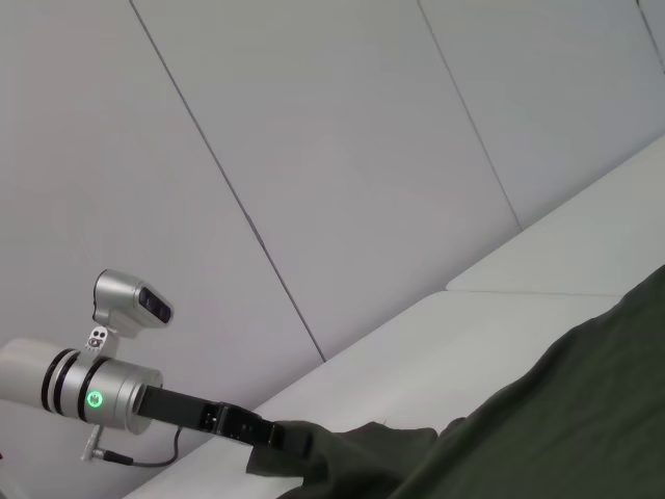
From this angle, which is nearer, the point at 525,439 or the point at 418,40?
the point at 525,439

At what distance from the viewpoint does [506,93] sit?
39.71 inches

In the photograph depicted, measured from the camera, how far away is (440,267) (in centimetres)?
97.3

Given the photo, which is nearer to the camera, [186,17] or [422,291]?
[186,17]

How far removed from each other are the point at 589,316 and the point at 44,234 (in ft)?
2.067

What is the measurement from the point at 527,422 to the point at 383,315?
0.474 metres

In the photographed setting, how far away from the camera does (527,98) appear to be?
1.022 meters

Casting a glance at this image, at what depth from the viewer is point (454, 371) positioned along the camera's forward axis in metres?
0.642

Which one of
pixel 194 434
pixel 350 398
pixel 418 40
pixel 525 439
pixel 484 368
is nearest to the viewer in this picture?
pixel 525 439

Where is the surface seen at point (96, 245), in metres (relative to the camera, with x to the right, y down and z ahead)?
(-0.306, -0.008, 0.800)

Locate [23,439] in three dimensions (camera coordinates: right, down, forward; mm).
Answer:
(-384, 228, 774)

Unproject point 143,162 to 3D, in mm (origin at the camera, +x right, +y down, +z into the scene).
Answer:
(-251, -116, 818)

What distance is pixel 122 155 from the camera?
2.650 ft

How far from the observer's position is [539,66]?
1.028 m

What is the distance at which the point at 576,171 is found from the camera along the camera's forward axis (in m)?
1.058

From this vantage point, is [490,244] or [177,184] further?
[490,244]

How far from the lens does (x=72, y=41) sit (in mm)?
784

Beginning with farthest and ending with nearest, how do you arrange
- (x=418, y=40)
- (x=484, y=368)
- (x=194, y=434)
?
(x=418, y=40)
(x=194, y=434)
(x=484, y=368)

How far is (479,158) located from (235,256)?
416mm

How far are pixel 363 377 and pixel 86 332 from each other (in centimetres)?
35.1

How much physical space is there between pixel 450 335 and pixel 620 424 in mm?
324

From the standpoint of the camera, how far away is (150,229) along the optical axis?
823mm

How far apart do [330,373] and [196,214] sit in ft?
0.909
